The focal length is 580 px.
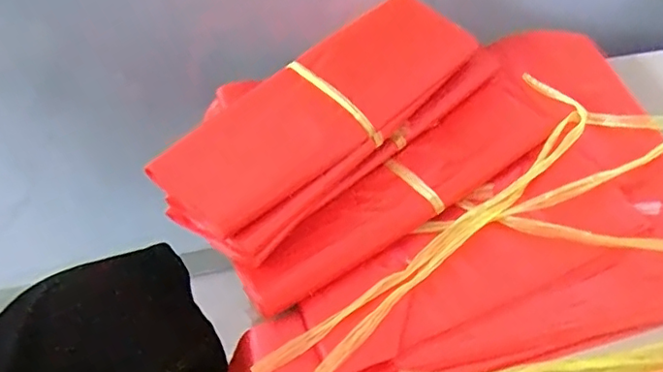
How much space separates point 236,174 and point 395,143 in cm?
18.7

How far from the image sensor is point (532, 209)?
0.549 meters

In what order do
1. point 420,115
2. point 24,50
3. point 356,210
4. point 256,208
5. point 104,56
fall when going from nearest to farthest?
point 256,208 → point 356,210 → point 420,115 → point 24,50 → point 104,56

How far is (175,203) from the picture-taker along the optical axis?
520 mm

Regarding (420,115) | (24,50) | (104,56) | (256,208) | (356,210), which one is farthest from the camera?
(104,56)

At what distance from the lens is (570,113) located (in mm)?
628

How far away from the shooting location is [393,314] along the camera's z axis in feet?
1.592

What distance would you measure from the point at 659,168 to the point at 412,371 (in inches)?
13.32

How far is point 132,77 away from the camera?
38.31 inches

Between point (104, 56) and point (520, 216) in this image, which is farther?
point (104, 56)

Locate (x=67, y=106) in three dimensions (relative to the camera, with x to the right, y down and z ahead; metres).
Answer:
(-0.444, -0.135, 0.982)

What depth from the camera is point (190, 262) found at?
1.005 meters

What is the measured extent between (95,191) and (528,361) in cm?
87.3

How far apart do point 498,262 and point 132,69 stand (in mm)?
709

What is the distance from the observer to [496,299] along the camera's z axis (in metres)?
0.506

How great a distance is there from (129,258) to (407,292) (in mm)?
253

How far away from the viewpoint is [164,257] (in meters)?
0.542

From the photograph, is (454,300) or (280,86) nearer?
(454,300)

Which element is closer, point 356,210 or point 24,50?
point 356,210

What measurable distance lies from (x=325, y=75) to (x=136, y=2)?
404 mm

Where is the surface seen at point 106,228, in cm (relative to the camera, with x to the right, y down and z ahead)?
(-43.7, 8.2, 113.2)

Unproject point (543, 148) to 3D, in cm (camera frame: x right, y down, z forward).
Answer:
(22.5, -4.0, 60.3)

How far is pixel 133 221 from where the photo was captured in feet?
3.722
